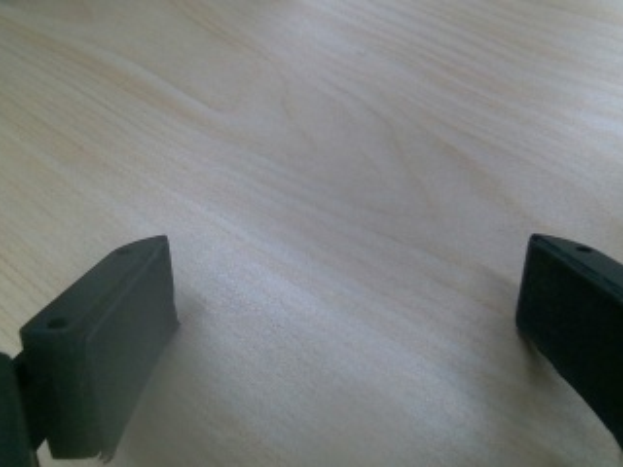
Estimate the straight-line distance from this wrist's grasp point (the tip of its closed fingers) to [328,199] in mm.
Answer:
17

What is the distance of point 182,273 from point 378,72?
3.57 inches

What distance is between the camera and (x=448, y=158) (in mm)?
124

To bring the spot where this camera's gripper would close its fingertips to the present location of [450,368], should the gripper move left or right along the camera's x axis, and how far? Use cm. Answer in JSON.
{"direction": "right", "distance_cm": 2.4}

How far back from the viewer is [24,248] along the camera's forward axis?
0.361 feet

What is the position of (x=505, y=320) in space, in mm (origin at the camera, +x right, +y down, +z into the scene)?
(47, 21, 102)

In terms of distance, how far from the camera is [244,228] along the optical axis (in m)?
0.113

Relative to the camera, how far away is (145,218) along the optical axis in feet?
0.375

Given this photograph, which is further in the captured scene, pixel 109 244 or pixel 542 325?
pixel 109 244

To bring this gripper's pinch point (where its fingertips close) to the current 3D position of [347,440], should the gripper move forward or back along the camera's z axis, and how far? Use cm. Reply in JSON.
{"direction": "back", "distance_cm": 2.3}

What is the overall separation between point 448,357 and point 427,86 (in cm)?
8.7

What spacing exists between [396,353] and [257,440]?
3.6cm

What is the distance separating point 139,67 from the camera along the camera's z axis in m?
0.142

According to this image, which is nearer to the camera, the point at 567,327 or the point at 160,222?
the point at 567,327

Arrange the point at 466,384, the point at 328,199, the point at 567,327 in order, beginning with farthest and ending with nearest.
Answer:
the point at 328,199, the point at 466,384, the point at 567,327

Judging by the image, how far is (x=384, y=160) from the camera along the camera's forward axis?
0.124 m

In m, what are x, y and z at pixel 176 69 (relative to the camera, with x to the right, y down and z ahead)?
(-0.045, -0.055, 0.142)

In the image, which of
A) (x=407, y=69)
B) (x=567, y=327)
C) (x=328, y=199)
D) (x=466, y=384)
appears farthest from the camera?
(x=407, y=69)

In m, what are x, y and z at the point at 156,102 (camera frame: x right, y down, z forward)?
(-0.049, -0.042, 0.134)

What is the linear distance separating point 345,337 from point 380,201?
0.129ft

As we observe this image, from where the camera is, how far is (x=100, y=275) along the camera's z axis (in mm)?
72

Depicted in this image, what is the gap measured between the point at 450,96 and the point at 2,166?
5.43 inches

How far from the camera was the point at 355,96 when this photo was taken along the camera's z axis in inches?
5.34

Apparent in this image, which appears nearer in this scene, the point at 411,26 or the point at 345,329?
the point at 345,329

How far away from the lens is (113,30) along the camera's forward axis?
0.151 meters

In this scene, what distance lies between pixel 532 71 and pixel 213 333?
5.18 inches

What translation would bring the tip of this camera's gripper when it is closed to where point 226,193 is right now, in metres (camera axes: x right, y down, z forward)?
(-0.032, -0.018, 0.006)
